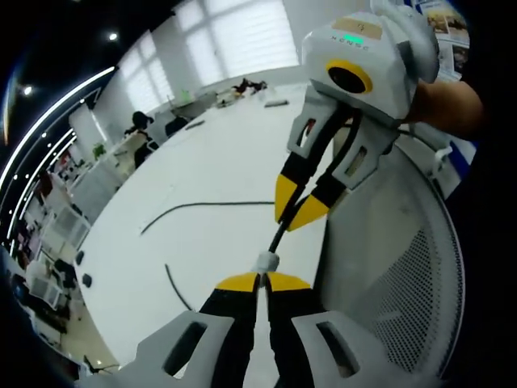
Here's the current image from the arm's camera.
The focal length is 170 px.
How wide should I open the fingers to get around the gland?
roughly 1.5 cm

